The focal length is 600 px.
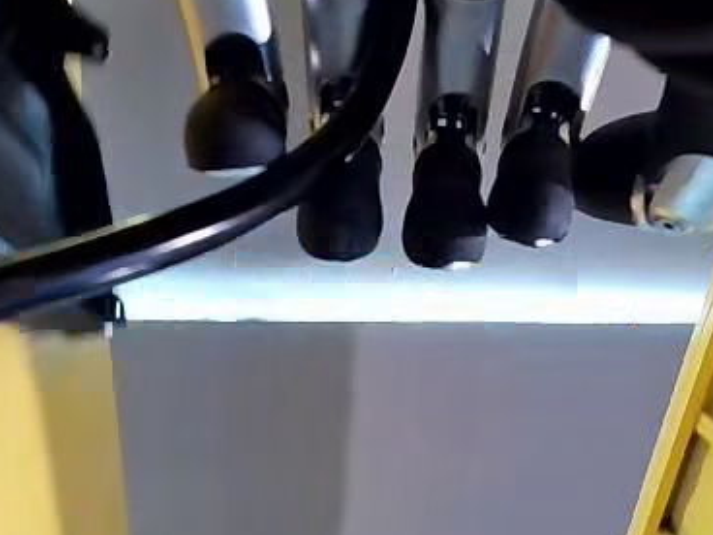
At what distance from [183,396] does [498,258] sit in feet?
1.537

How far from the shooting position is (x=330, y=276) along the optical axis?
808 mm

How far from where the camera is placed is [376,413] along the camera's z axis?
2.824 ft

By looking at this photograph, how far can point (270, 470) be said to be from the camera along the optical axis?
865 millimetres

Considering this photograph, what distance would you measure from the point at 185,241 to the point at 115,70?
0.720 metres

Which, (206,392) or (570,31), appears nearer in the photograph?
(570,31)

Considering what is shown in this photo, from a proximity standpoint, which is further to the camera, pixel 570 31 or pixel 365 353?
pixel 365 353

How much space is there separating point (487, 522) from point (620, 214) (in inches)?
36.78

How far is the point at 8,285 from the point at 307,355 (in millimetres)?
771

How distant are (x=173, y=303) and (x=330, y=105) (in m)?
0.720

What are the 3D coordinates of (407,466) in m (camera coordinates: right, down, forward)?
(0.078, 0.302, 0.885)

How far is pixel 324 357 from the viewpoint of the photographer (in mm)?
833

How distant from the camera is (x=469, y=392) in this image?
0.864 metres

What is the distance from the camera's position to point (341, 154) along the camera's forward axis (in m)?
0.098

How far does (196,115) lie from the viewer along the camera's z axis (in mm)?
117

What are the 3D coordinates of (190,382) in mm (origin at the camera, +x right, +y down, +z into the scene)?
(-222, 157, 821)

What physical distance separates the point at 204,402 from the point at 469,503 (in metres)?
0.435

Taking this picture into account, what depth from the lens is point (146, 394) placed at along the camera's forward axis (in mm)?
816

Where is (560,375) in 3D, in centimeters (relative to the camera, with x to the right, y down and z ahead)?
(30.6, 16.0, 86.9)

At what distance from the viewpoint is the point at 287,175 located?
0.301 feet
